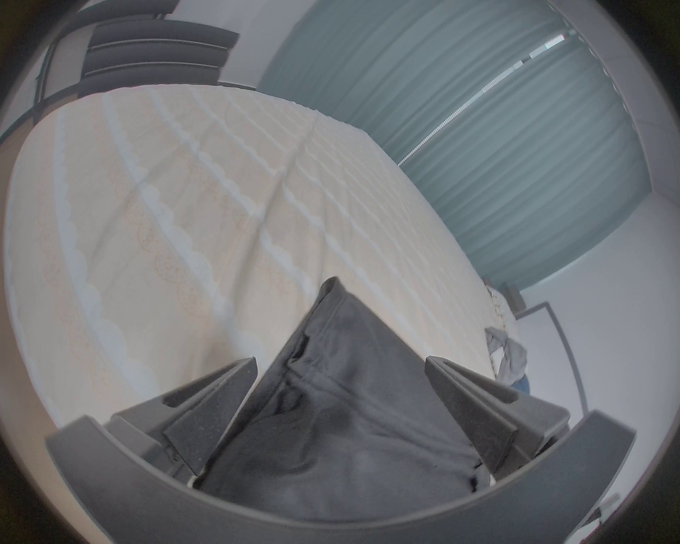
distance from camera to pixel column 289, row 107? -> About 41.7cm.
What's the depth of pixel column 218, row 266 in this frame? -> About 12.5cm.
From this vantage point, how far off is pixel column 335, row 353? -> About 14.4cm.
